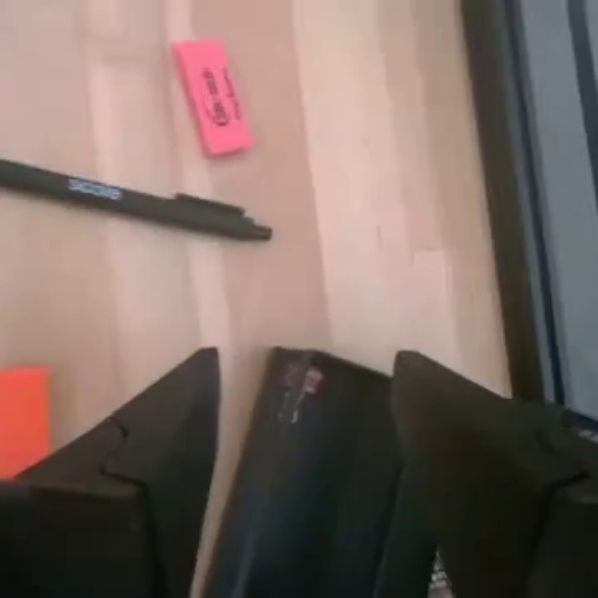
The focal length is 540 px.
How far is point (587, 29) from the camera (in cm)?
151.9
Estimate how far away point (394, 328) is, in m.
0.253
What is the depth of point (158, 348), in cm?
21.4
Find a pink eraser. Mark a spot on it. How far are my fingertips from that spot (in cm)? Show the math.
Where the fingertips would meet: pixel (303, 388), depth ≈ 10.9 cm
Pink eraser: pixel (215, 97), depth ≈ 22.3 cm
Forward = object depth - fingertip depth = 22.3 - 10.9 = 11.4 cm
Right of the fingertips ≈ -2.5 cm
Down from the fingertips ≈ -10.1 cm
Total distance = √(forward² + right² + down²) = √(11.4² + (-2.5)² + (-10.1)²) = 15.4 cm
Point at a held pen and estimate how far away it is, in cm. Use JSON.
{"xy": [78, 188], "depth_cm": 20.0}
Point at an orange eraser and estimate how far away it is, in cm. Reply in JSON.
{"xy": [17, 421], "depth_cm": 19.1}
